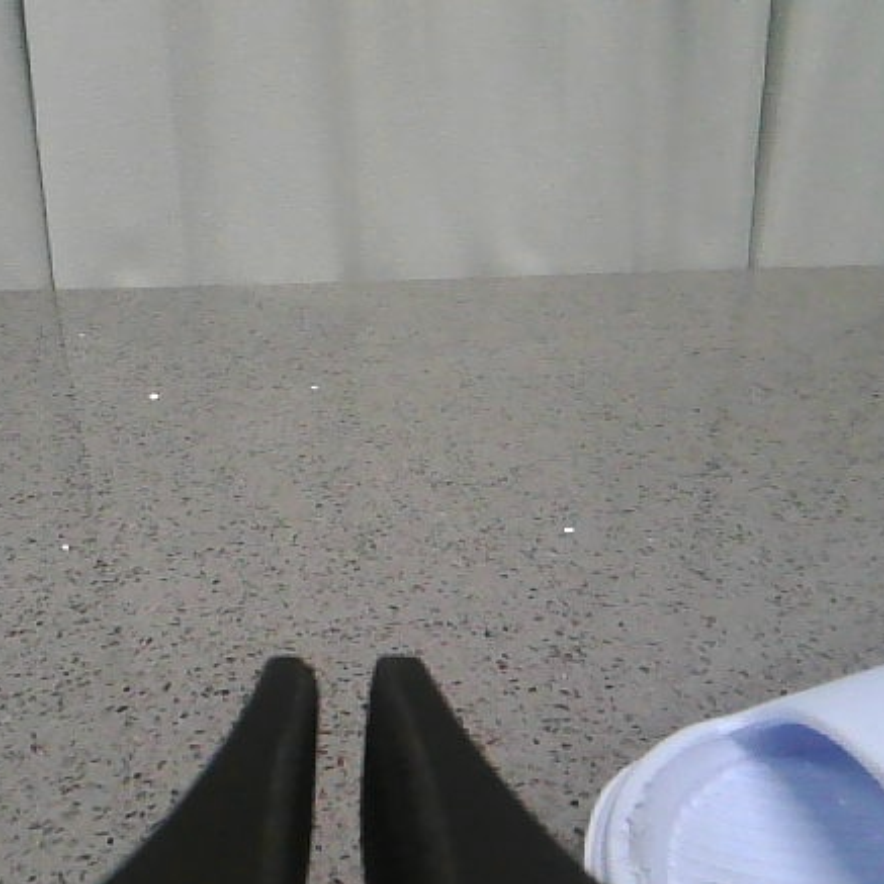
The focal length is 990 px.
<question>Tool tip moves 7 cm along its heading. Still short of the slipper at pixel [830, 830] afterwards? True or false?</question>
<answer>false</answer>
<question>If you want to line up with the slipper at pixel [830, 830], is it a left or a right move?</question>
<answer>right</answer>
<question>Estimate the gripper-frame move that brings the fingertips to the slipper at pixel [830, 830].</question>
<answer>9.2 cm to the right, then 6.2 cm down, then 5.3 cm forward</answer>
